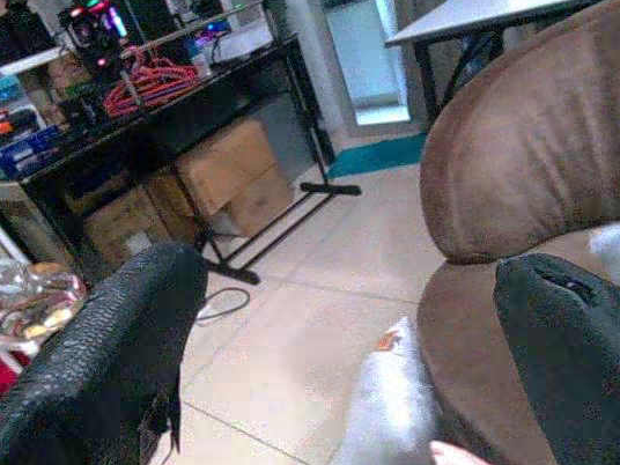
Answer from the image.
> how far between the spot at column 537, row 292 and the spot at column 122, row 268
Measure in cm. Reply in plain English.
7.5 centimeters
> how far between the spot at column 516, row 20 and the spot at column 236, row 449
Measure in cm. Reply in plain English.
110.0 centimeters
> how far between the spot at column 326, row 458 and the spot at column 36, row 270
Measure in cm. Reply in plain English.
104.6 centimeters
